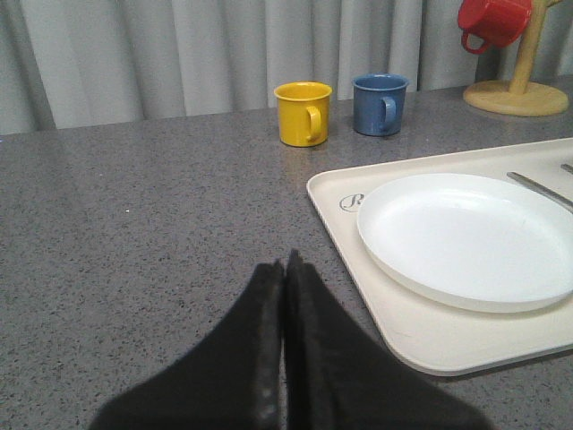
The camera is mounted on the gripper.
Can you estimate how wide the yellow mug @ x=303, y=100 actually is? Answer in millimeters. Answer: Close to 66 millimeters.
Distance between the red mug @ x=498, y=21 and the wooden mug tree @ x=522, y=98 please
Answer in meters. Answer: I get 0.140 meters.
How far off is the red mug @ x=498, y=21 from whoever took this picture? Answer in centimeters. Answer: 61.8 centimeters or so.
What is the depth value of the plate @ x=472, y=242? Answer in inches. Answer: 15.1 inches.
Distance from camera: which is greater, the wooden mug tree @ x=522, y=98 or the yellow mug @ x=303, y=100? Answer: I think the wooden mug tree.
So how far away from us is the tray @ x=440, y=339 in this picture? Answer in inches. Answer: 11.7 inches or so.
